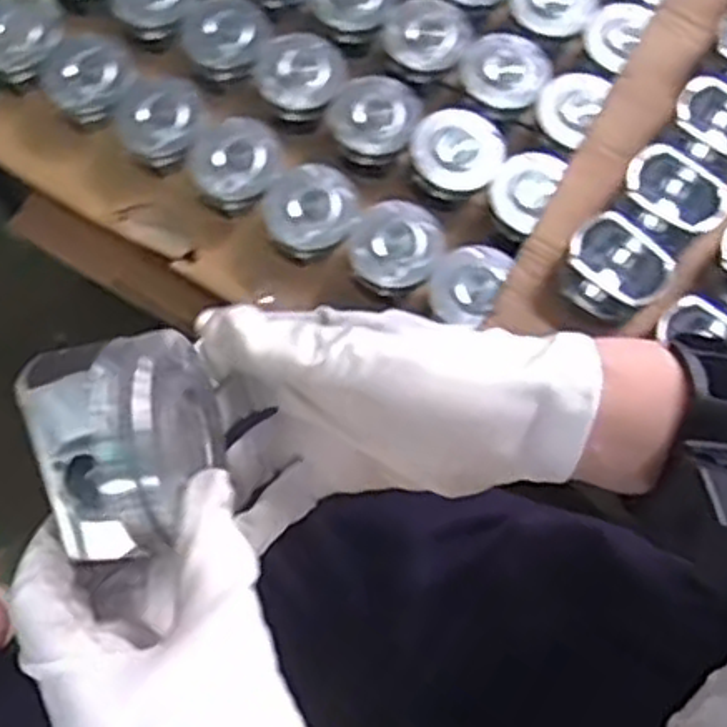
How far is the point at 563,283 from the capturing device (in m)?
0.75

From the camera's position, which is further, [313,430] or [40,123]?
[40,123]

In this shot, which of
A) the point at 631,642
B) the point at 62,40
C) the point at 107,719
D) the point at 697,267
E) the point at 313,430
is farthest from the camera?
the point at 62,40

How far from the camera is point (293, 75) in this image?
80.1cm

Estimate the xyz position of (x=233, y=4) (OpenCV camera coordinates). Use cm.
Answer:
(-11.3, -31.3, 81.5)

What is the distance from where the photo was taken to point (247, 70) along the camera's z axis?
2.671 feet

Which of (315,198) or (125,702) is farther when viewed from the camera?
(315,198)

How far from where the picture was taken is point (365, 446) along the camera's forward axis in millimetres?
366

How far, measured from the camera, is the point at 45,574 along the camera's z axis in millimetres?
315

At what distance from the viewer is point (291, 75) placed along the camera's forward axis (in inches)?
31.55

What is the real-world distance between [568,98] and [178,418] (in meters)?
0.58

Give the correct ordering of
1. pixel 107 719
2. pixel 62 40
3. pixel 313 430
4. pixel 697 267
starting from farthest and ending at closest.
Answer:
pixel 62 40
pixel 697 267
pixel 313 430
pixel 107 719

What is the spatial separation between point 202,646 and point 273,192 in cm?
52.4

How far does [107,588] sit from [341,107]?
1.780ft

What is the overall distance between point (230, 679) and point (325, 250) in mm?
508

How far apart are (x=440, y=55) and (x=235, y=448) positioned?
1.723ft

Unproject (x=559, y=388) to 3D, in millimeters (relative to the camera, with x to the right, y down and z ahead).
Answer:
(67, 8, 334)

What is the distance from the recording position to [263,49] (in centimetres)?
80.8

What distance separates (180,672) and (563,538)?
0.26 metres

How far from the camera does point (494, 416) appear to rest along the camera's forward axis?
336 millimetres

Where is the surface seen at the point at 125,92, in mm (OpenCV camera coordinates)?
(-201, -228, 792)

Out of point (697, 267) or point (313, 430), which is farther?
point (697, 267)

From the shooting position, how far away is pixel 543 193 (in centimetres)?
78.2
